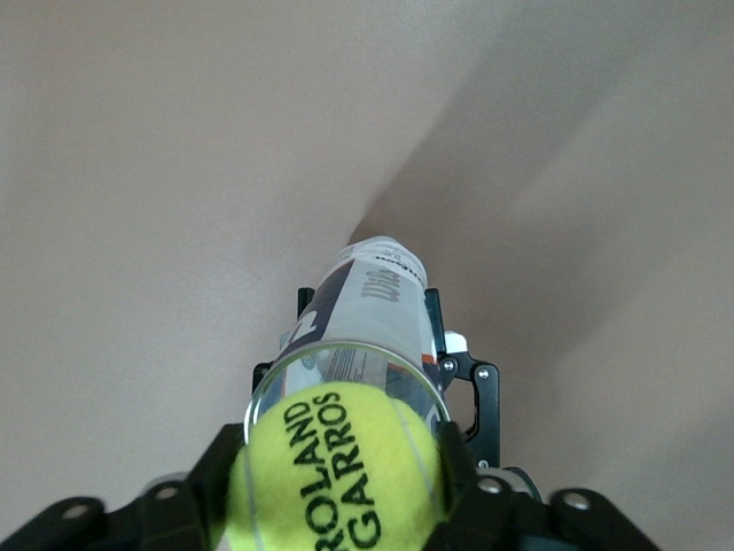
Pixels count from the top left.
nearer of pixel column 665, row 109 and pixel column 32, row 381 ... pixel column 665, row 109
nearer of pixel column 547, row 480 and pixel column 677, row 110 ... pixel column 677, row 110
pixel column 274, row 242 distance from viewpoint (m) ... 0.355
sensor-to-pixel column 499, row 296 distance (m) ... 0.358
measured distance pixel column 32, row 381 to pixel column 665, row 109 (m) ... 0.589
